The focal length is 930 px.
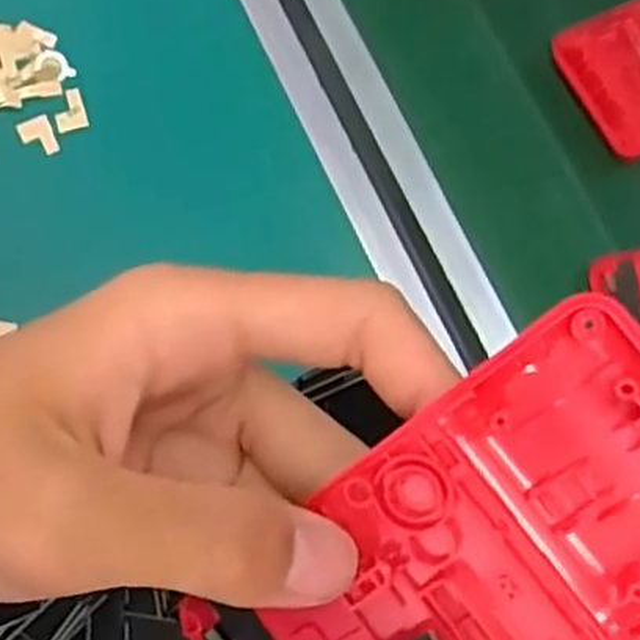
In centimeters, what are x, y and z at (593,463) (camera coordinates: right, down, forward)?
(5.3, 2.9, 18.7)

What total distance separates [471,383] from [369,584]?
4.7cm

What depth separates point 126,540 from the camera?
17.4cm

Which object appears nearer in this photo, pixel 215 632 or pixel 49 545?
pixel 49 545

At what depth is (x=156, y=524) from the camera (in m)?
0.175

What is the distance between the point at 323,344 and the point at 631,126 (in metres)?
0.239

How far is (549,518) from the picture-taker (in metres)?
0.189

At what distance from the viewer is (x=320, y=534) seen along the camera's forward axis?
19.2 centimetres

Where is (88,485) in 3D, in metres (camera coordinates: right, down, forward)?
(-0.044, 0.032, 0.175)

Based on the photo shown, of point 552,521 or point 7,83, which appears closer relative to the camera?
point 552,521

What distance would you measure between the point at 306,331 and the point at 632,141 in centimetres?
24.3

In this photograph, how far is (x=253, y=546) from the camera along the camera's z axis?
17.8 cm

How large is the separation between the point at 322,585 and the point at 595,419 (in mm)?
64

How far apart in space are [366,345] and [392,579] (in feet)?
0.162

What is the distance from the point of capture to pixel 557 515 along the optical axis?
0.618 feet

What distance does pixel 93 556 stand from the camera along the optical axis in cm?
17.3

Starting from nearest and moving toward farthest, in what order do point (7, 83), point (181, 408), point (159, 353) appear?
point (159, 353)
point (181, 408)
point (7, 83)

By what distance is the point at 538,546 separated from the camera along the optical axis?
189 mm

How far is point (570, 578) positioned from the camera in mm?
187

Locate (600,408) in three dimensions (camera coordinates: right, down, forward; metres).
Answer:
(0.054, 0.018, 0.186)

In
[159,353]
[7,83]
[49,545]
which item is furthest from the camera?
[7,83]
